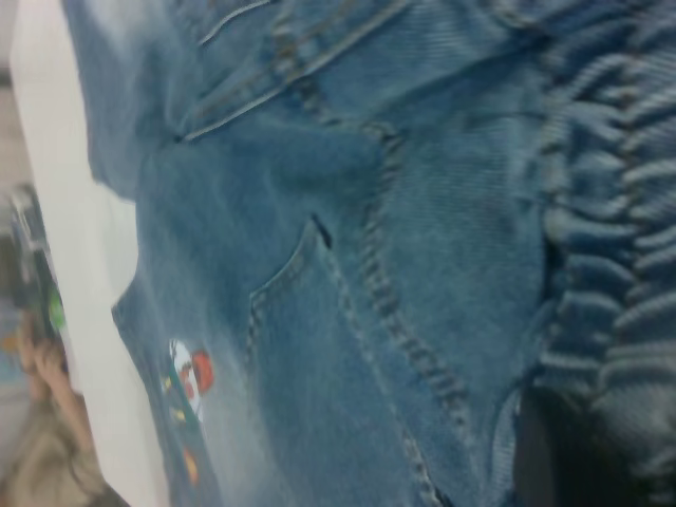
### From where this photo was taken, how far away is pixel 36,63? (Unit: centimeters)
72.3 centimeters

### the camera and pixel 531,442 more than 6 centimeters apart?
Yes

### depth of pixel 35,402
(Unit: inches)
85.3 inches

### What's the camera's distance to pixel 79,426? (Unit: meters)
1.769 meters

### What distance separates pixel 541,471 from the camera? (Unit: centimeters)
10.5 centimeters

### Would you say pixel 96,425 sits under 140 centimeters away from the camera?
Yes

